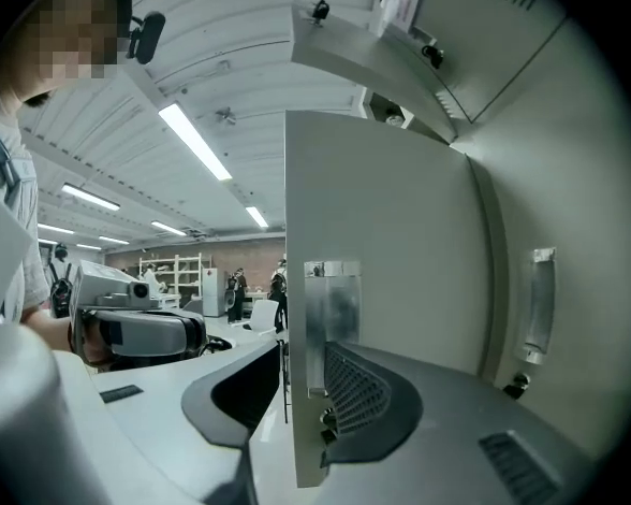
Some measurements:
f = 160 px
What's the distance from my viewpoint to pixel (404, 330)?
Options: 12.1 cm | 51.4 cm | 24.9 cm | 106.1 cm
12.1 cm
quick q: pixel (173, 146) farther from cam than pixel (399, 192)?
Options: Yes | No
Yes
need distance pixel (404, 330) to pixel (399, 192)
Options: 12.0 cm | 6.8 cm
12.0 cm
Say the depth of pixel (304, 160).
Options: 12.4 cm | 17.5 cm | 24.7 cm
12.4 cm
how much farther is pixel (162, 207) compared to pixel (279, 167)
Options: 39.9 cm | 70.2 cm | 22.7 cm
39.9 cm
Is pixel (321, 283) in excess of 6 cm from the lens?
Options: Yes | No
Yes
